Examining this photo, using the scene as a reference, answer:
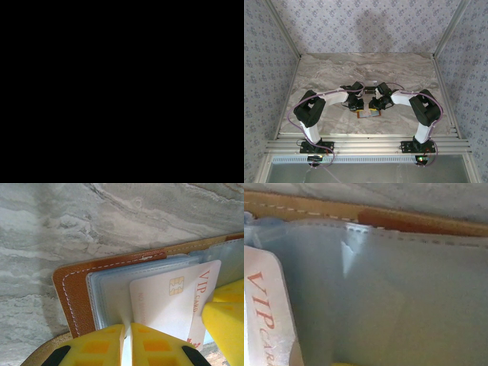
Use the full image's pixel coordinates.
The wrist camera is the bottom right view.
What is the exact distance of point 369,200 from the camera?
2.90 inches

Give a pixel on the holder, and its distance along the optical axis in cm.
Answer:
(428, 308), 7.4 cm

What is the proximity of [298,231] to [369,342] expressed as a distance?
3.0 centimetres

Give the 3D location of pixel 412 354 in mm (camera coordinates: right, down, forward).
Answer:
(9, 16, 80)

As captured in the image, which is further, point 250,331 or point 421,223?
point 250,331

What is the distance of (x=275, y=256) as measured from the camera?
0.083 m

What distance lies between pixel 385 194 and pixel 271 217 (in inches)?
1.25

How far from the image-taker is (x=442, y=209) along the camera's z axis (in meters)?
0.067

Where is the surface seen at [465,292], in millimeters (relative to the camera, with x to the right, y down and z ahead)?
(17, 3, 69)

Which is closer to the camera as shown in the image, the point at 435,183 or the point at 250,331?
the point at 435,183

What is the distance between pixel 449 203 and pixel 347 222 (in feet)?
0.071

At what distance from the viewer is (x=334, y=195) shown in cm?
7.7

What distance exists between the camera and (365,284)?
0.080 m

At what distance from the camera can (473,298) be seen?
6.9 cm

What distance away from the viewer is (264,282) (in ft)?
0.287

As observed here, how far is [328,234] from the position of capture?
80mm
